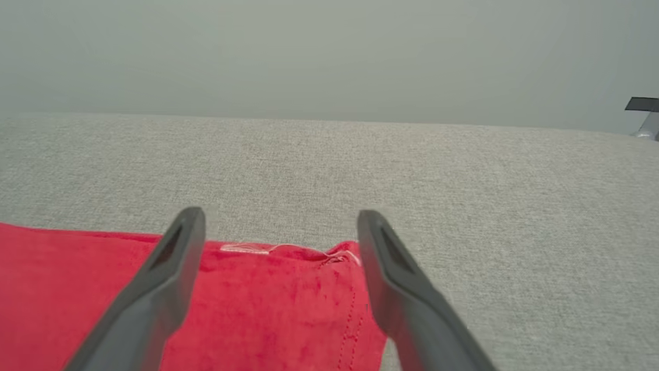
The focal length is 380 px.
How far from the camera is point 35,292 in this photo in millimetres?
170

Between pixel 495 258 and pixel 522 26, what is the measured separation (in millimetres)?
398

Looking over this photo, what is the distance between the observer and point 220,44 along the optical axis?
1.703 feet

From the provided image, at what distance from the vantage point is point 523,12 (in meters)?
0.499

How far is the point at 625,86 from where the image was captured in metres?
0.562

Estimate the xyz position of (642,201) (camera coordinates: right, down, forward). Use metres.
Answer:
(0.206, 0.011, 0.284)

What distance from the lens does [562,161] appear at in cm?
31.7

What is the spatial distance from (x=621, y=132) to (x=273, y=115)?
0.505 metres

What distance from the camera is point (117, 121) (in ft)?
1.090

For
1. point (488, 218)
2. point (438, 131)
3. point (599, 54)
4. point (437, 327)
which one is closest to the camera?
point (437, 327)

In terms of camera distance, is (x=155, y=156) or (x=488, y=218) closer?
(x=488, y=218)

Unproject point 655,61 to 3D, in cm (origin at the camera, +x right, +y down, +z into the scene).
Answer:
(41.3, -15.8, 54.0)

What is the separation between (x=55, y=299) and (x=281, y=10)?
437 mm

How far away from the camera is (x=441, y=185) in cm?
27.6

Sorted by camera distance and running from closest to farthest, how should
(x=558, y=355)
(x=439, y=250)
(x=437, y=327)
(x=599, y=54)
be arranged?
(x=437, y=327), (x=558, y=355), (x=439, y=250), (x=599, y=54)

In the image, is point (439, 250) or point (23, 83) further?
point (23, 83)

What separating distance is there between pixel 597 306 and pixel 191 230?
20.6 centimetres

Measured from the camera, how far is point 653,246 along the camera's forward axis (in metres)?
0.247

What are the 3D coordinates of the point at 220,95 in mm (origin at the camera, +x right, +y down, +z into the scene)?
(-169, -139, 571)

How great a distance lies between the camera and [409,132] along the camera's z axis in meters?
0.349

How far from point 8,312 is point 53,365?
4.3cm

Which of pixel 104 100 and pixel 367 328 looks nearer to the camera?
pixel 367 328

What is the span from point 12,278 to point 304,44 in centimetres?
44.2
